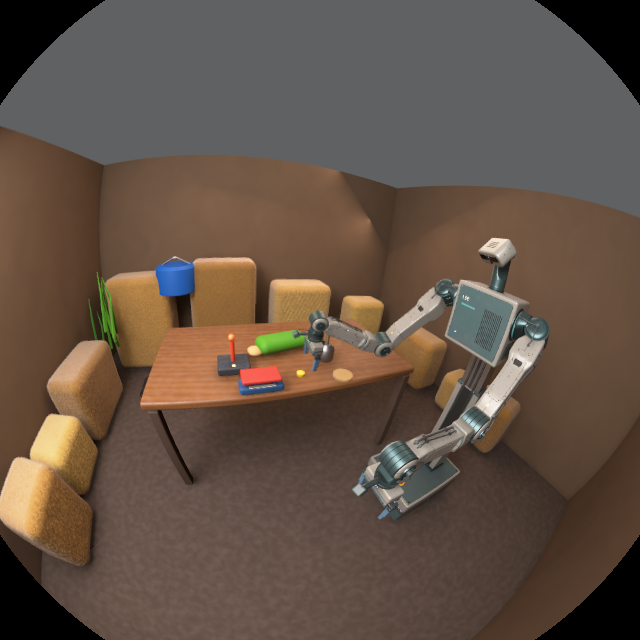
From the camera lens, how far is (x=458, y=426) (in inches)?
20.90

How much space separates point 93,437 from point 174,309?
1.564 m

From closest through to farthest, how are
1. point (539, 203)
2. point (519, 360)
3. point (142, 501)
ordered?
point (519, 360) → point (142, 501) → point (539, 203)

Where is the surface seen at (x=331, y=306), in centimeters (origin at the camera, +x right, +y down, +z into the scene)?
(16.2, -19.0, 327.1)

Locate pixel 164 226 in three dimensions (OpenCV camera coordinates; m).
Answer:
(-1.723, -1.036, 2.028)

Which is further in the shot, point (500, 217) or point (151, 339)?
point (151, 339)

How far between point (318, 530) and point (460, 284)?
1532 millimetres

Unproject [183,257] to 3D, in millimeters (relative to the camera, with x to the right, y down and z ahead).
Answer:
(-1548, -709, 2258)

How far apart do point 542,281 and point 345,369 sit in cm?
185.6

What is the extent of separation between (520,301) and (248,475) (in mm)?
1807

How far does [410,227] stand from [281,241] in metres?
1.711

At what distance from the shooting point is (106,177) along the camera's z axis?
1.456 meters

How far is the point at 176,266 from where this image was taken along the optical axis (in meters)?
1.861

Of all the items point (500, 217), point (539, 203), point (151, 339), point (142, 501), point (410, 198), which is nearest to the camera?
point (142, 501)

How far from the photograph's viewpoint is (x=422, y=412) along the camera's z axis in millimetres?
2077

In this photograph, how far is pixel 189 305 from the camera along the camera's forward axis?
8.180ft

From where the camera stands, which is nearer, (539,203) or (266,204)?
(539,203)

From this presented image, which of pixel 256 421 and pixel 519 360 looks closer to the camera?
pixel 519 360

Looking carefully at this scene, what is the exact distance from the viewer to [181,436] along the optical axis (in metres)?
1.459

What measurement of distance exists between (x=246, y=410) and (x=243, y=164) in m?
2.562

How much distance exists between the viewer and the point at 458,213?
2067 mm

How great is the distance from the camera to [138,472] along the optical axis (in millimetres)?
1029

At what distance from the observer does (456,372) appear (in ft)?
6.741
